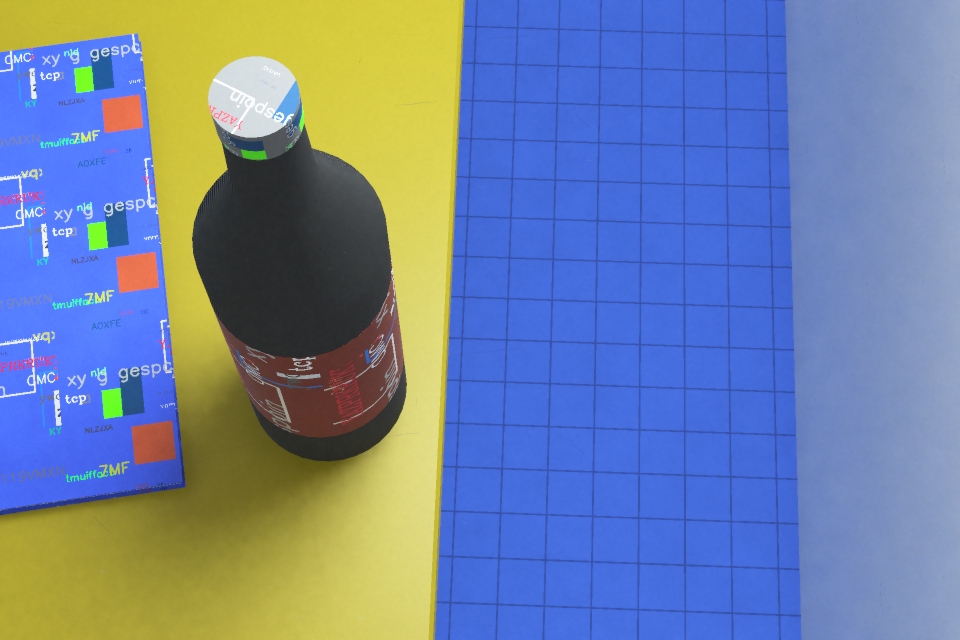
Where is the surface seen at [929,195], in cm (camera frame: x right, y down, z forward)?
(32.7, -9.1, 129.2)

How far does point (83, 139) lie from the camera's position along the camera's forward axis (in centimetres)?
90.2

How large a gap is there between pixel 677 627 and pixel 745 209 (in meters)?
0.466

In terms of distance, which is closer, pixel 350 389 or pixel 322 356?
pixel 322 356

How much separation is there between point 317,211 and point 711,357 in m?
1.270

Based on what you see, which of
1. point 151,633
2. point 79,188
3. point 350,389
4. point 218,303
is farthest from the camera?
point 79,188

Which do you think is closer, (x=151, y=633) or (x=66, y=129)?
(x=151, y=633)

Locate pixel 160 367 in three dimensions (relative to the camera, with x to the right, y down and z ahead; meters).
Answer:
(-0.155, 0.023, 0.859)

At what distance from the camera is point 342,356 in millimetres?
723

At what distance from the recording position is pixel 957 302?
47.28 inches

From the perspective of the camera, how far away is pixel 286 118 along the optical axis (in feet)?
1.904

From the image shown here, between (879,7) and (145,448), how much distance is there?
0.880 meters

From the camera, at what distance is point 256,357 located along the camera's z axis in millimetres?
723

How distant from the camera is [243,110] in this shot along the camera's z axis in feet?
1.907

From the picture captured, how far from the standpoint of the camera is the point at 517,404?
1.857 meters

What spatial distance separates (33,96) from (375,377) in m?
0.268

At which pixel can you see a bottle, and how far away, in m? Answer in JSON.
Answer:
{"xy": [299, 272], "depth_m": 0.658}

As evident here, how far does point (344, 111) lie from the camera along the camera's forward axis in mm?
918
